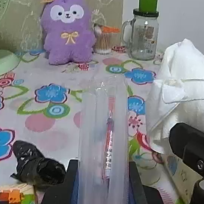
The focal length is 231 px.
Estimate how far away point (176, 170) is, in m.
0.265
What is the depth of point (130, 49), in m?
0.645
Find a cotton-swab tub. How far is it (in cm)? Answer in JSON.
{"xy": [103, 42], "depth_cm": 65.3}
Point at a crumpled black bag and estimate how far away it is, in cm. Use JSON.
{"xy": [38, 164], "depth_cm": 23.2}
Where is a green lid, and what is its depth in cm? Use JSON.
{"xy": [148, 3], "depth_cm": 55.9}
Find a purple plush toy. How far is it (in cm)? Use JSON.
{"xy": [65, 29], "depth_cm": 57.0}
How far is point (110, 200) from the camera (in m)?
0.099
